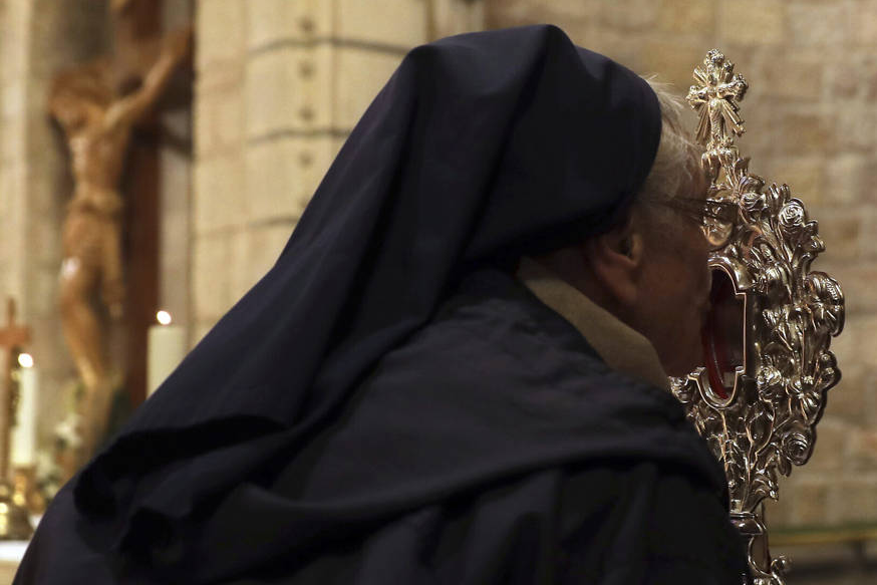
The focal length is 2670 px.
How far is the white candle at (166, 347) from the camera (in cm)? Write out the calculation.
Opposite edges: (158, 311), (156, 389)
Real span: about 15.3 cm
Span in pixels = sqrt((158 - 156)^2 + (389 - 311)^2) = 78 px
Depth = focal length * real span / span in pixels = 2670 * 15.3 / 78 = 523.7 cm
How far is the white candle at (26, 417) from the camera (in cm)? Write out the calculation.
Opposite edges: (28, 354), (22, 467)
Real span: about 27.5 cm
Span in pixels = sqrt((28 - 22)^2 + (467 - 354)^2) = 113 px
Depth = focal length * real span / span in pixels = 2670 * 27.5 / 113 = 649.8 cm
